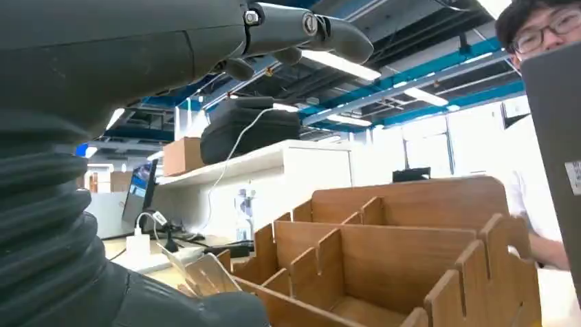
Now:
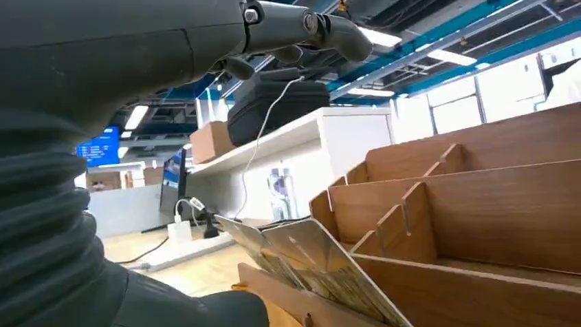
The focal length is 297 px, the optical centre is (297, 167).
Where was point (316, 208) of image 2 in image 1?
[260, 239]
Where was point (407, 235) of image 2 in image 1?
[317, 274]
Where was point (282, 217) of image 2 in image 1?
[244, 237]
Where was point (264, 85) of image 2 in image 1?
[238, 111]
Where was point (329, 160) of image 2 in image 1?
[289, 189]
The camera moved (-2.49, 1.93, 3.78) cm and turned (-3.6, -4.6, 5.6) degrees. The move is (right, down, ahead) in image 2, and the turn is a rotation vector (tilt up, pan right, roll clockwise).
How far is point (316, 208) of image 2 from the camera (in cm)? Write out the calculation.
Same point in image 1: (260, 239)
Lens distortion: small
Without the rotation = (260, 239) rotated by (3.6, 4.6, -5.6) degrees = (290, 221)
Disparity in x = 290 − 316 = -26 px
Pixels from centre = 290 − 297 = -7 px
Depth = (focal length × move right − pixels from centre × move ahead) ÷ disparity = (297 × (-2.49) − (-7) × 3.78) ÷ (-26) = (-739.53 − (-26.46)) ÷ (-26) = -713.07 ÷ (-26) = 27.4 cm
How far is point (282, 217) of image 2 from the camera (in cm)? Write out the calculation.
Same point in image 1: (244, 237)
Lens distortion: small
Without the rotation = (244, 237) rotated by (3.6, 4.6, -5.6) degrees = (275, 221)
Disparity in x = 275 − 282 = -7 px, too small to triangulate
Estimated depth ≈ 97.9 cm
